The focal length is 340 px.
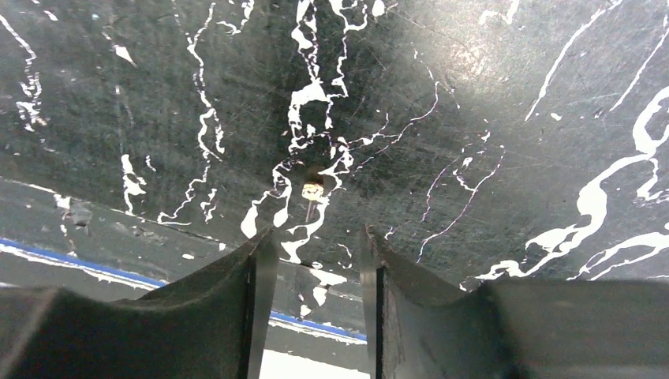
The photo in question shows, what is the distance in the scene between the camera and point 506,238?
6.98 inches

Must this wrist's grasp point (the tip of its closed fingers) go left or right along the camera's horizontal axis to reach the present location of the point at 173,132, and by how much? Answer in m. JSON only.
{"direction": "left", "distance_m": 0.065}

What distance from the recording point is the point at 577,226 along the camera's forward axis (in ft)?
0.547

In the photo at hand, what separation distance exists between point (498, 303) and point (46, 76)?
184 mm

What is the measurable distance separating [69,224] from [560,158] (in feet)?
0.878

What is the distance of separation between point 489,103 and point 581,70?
0.103ft

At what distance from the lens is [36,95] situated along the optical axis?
0.148 metres

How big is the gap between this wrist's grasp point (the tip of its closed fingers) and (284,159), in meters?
0.037

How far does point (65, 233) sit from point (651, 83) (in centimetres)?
30.3

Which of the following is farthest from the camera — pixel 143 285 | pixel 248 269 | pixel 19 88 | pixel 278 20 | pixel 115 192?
pixel 143 285

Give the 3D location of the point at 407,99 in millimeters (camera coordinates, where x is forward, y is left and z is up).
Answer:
(133, -28, 36)

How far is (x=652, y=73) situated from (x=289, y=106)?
131 millimetres

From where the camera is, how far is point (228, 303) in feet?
0.240

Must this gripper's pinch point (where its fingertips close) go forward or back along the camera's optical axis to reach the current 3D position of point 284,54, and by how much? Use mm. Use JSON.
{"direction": "back", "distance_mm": 23}

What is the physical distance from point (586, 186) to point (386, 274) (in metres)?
0.120

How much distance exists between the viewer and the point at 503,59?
120 millimetres

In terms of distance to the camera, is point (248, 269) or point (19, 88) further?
point (19, 88)

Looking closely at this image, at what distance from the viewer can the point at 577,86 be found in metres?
0.123

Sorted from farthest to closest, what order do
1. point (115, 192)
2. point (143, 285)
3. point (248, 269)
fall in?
1. point (143, 285)
2. point (115, 192)
3. point (248, 269)

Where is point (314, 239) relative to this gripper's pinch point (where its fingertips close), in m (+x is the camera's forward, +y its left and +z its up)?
(0.043, 0.004, -0.008)

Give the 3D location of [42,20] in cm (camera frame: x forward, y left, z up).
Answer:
(12.6, 10.9, 6.4)

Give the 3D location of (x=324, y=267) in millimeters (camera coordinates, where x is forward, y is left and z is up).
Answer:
(208, 6, -45)

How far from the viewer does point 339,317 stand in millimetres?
243

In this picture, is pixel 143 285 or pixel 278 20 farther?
pixel 143 285

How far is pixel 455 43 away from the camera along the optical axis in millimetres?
118

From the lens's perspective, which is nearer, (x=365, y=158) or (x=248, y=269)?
(x=248, y=269)

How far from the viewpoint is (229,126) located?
0.149 metres
